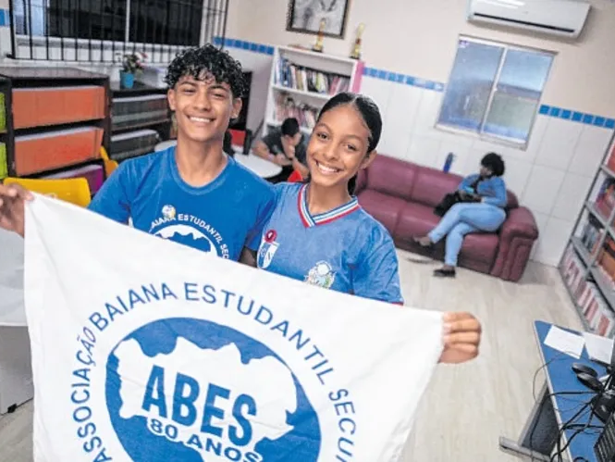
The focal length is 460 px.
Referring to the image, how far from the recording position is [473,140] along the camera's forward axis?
5128mm

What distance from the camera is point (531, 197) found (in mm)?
5144

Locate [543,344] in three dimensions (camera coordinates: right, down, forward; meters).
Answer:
(1.10, 0.53, 2.15)

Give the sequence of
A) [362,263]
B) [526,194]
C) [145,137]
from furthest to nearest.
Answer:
1. [526,194]
2. [145,137]
3. [362,263]

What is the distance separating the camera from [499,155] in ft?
16.5

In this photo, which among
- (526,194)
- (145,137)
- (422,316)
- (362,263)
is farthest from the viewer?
(526,194)

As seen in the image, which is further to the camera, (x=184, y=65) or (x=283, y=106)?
(x=283, y=106)

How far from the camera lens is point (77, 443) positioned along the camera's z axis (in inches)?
45.3

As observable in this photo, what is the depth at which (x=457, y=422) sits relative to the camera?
8.42 ft

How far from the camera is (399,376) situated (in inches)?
38.8

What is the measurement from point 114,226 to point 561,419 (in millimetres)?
1710

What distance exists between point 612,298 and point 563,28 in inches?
104

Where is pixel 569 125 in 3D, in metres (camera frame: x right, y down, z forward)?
(2.78, -1.12, 4.88)

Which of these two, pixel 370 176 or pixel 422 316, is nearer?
pixel 422 316

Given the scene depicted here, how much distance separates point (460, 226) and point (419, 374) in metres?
3.83

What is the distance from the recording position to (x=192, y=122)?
1257mm

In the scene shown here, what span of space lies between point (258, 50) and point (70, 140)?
2.90 m

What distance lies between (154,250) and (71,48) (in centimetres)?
362

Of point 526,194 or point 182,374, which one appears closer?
point 182,374

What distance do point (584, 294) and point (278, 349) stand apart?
409 centimetres

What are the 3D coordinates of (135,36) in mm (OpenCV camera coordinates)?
(-1673, -1889, 4523)

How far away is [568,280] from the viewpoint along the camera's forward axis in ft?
15.7

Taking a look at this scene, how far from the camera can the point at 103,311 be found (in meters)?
1.09
